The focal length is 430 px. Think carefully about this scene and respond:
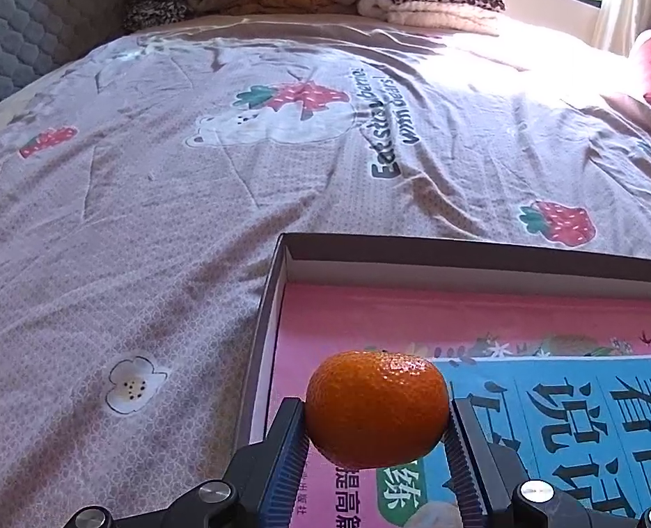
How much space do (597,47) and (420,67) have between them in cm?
260.5

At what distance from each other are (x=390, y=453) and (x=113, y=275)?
199 millimetres

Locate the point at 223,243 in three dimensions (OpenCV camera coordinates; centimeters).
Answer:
(-6.0, -1.2, 24.6)

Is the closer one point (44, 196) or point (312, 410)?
point (312, 410)

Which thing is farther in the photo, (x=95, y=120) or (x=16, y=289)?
(x=95, y=120)

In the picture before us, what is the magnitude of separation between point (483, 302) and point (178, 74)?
46.6cm

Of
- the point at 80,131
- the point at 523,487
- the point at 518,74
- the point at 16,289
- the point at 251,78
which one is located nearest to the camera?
the point at 523,487

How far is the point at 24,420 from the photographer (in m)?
0.156

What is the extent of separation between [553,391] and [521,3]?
2.806m

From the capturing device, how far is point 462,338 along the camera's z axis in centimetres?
21.0

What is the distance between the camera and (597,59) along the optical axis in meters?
0.870

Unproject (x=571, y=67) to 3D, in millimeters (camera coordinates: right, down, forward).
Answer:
(487, -420, 710)

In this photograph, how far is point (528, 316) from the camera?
0.728ft

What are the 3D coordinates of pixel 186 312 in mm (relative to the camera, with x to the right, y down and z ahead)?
(-72, 24, 213)

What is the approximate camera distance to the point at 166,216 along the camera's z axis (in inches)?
10.86

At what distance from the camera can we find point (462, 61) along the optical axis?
0.582m

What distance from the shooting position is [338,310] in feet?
0.729

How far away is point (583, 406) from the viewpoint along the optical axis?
0.574 feet

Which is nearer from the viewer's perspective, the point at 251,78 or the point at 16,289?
the point at 16,289

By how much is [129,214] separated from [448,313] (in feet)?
0.716

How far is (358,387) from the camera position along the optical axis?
0.339 feet

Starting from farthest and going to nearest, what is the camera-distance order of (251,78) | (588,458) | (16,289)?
(251,78)
(16,289)
(588,458)

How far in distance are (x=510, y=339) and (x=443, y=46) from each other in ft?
1.953
